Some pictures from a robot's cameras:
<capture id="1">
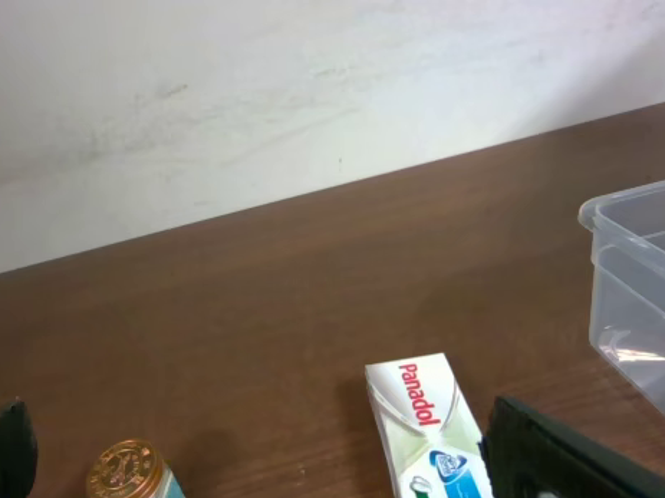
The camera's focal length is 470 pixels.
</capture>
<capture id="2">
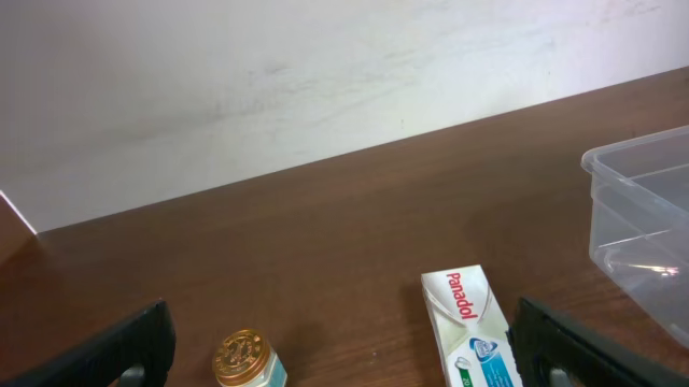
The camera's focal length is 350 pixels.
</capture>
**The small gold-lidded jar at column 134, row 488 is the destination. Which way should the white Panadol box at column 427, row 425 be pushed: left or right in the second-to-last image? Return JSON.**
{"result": "left"}

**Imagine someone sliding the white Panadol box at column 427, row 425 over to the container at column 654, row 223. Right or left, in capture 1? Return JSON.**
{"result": "right"}

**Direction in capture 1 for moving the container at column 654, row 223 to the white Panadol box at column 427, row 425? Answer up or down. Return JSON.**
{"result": "down"}

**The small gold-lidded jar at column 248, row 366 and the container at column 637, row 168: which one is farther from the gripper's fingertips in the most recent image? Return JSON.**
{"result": "container"}

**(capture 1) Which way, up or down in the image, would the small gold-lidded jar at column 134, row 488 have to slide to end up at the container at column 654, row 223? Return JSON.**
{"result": "up"}

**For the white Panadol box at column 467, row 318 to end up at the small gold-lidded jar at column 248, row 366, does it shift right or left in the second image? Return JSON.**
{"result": "left"}

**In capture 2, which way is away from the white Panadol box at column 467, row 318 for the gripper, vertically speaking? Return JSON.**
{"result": "up"}

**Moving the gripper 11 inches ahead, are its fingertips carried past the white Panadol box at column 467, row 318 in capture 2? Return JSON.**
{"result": true}

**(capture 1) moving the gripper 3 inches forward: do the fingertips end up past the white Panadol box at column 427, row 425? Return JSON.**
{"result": false}

